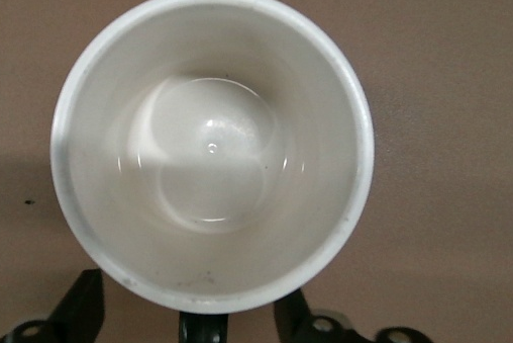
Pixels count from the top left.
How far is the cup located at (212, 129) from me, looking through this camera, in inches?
Around 7.9 inches.
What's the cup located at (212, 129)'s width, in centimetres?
About 9.8 centimetres across.
